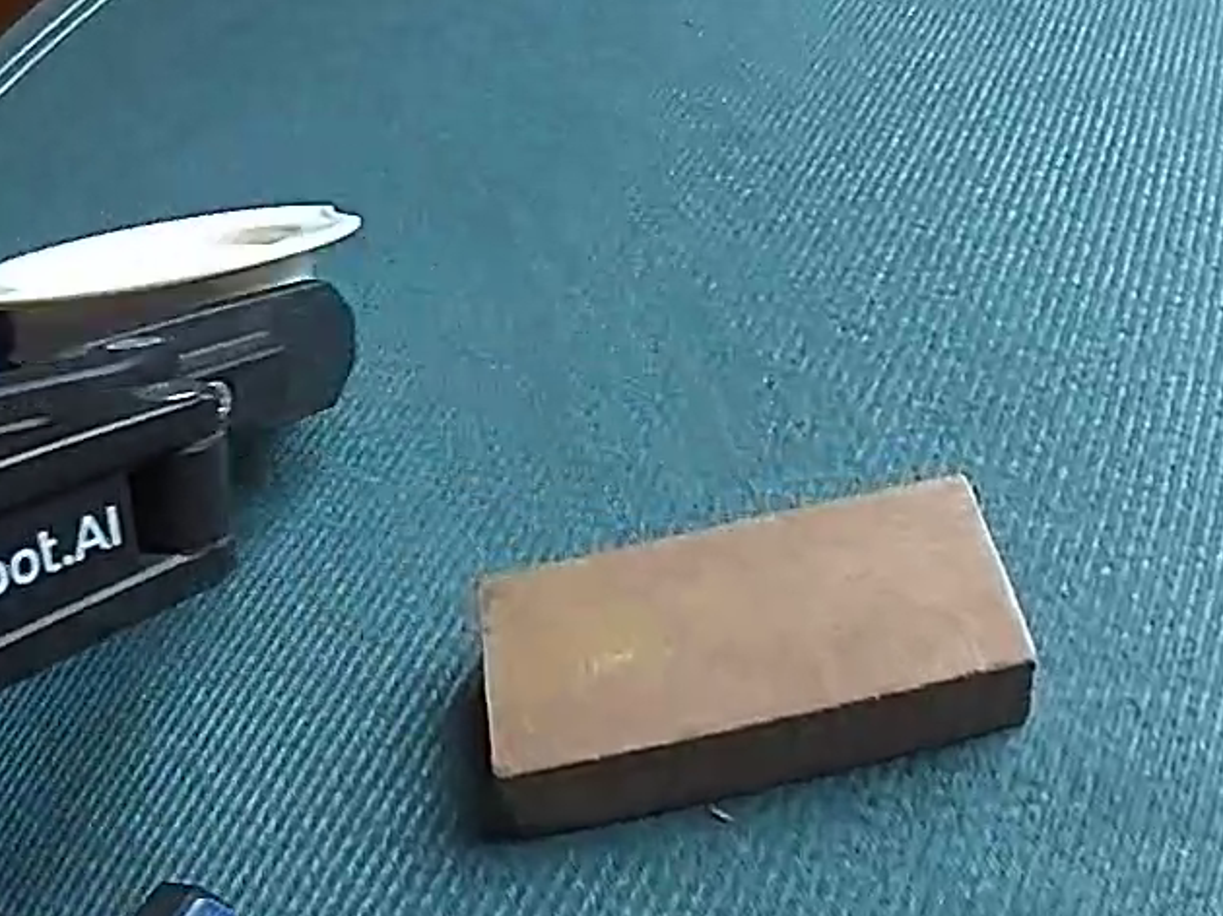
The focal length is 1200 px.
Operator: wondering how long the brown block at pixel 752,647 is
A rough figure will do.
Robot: 2 in
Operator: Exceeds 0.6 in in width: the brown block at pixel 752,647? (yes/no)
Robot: yes
